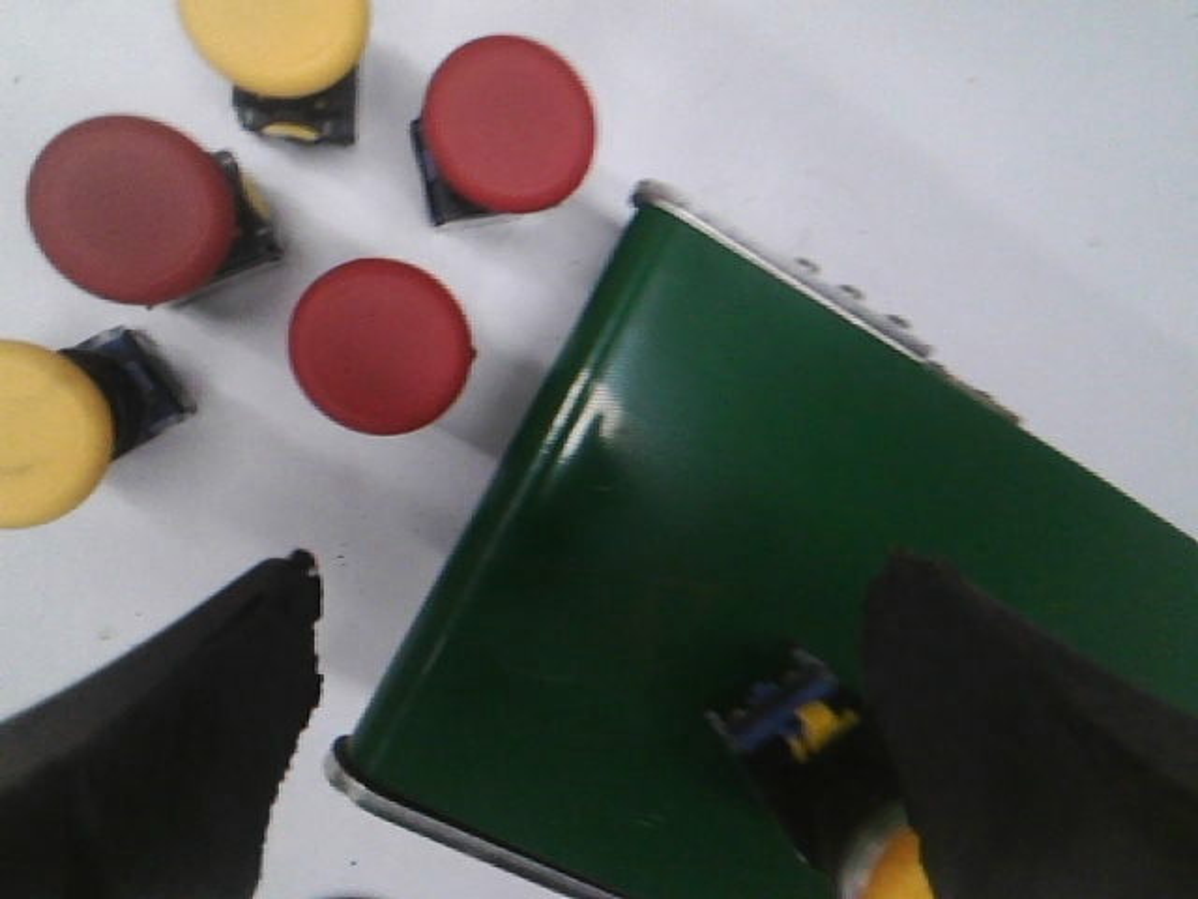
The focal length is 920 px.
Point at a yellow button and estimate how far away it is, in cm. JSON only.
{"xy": [57, 416], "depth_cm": 18.5}
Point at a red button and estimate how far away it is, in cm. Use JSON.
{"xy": [131, 205], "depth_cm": 18.4}
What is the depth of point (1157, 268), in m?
0.33
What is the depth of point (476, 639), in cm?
21.1
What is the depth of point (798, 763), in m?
0.21
